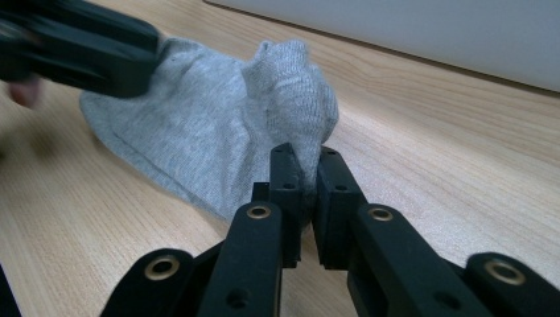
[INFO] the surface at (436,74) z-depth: 5.9 inches
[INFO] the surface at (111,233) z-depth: 5.3 inches
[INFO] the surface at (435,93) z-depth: 5.6 inches
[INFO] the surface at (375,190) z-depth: 4.8 inches
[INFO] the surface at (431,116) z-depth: 5.3 inches
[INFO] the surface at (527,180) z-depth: 4.4 inches
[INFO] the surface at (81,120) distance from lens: 7.4 inches
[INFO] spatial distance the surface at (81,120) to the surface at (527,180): 9.5 inches
